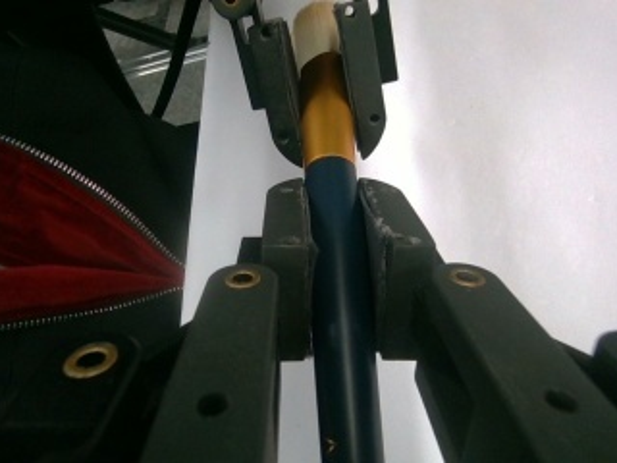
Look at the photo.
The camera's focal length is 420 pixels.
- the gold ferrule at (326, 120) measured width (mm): 13
